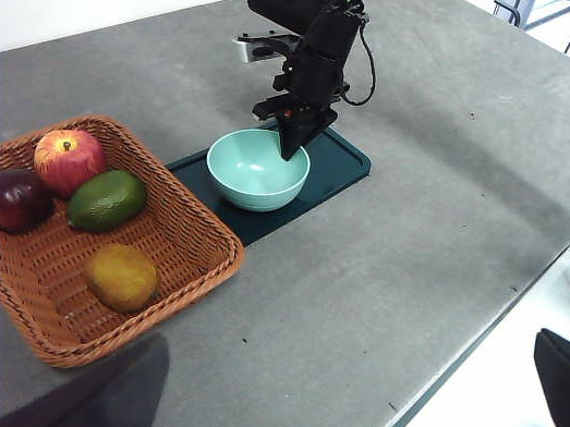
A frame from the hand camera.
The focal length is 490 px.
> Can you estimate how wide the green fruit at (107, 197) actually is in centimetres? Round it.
5cm.
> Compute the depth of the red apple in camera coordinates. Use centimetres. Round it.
52cm.
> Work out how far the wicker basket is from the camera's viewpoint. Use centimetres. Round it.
54cm.
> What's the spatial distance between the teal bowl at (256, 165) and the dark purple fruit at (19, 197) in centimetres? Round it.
26cm.
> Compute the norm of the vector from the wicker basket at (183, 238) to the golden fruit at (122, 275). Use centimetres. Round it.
9cm.
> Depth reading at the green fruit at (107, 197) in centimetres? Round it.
52cm.
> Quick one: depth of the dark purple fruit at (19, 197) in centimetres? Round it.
50cm.
